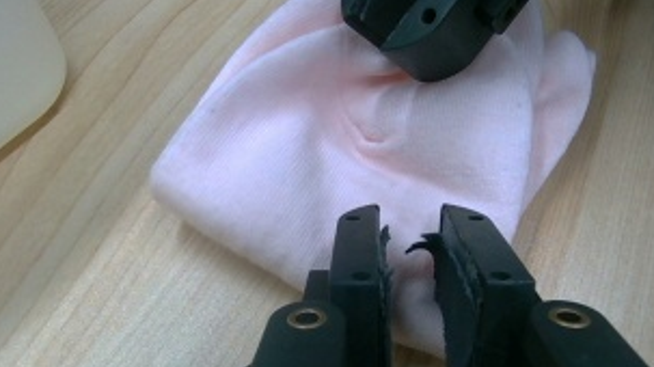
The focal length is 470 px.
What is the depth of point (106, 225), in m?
0.12
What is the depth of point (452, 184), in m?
0.11
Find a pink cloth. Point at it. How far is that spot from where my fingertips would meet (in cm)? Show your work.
Where the fingertips would meet: at (417, 263), depth ≈ 11.2 cm
Pink cloth: at (350, 137), depth ≈ 11.0 cm
Ahead = object depth - fingertip depth = 11.0 - 11.2 = -0.2 cm
Right of the fingertips ≈ -1.6 cm
Down from the fingertips ≈ -3.0 cm
Total distance = √(ahead² + right² + down²) = √((-0.2)² + (-1.6)² + (-3.0)²) = 3.4 cm
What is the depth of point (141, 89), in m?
0.14
